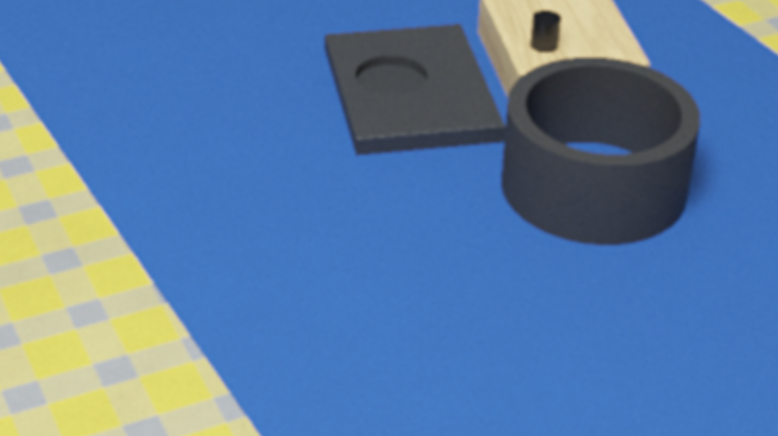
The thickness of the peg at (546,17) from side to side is 1.6cm.
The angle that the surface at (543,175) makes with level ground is 90 degrees.
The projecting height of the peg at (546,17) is 1.8cm.
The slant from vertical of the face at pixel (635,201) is 0 degrees.
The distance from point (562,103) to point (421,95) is 7.8cm.
